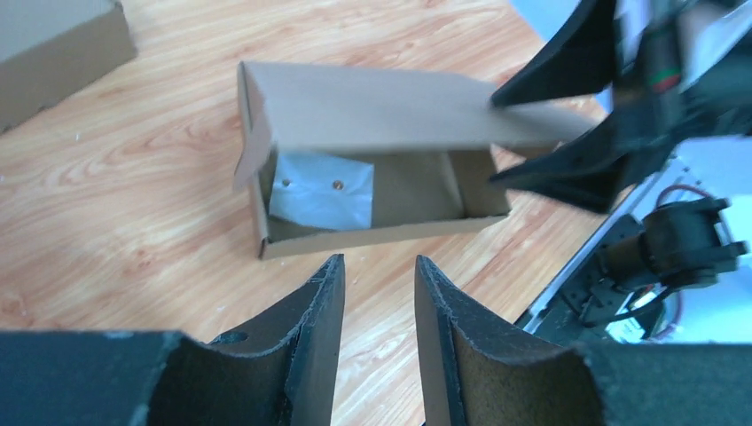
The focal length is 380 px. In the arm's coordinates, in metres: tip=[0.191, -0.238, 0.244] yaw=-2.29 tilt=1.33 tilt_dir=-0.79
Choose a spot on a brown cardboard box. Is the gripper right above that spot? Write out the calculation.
Brown cardboard box: at (411, 122)
Spot straight below the gripper: (302, 336)
Offset right in the picture ~ 0.034 m
Offset up in the picture ~ 0.112 m
Picture right, in the arm's axes = (cos(yaw), sin(yaw)) = (cos(-2.29), sin(-2.29)) = (-0.659, -0.752)
Picture up, in the arm's axes = (-sin(yaw), cos(yaw)) = (0.752, -0.659)
Move = offset right * picture right + offset up * picture up = 0.034 * (-0.659, -0.752) + 0.112 * (0.752, -0.659) = (0.062, -0.099) m
New position = tip + move = (0.191, -0.238) + (0.062, -0.099) = (0.253, -0.337) m
Length of the move = sqrt(0.062**2 + (-0.099)**2) = 0.117 m
Lined up (within 0.02 m)? 0.117 >= 0.02, so no
